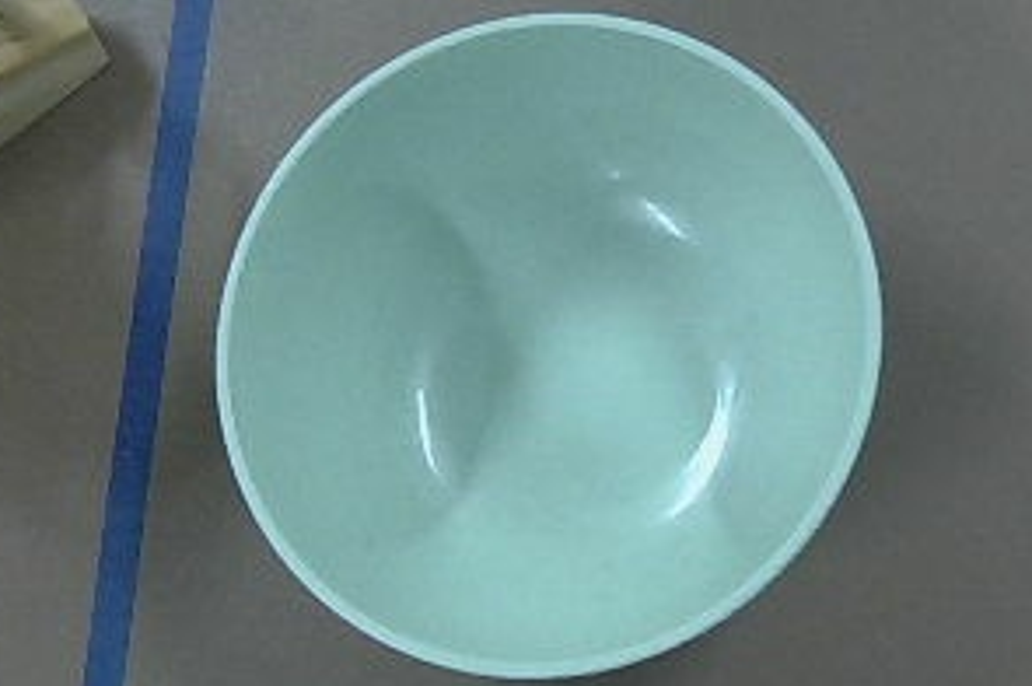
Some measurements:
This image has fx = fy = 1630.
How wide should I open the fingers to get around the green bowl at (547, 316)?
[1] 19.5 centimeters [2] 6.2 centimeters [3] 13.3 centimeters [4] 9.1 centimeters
3
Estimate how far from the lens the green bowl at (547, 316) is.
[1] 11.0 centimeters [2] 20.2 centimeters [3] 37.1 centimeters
3
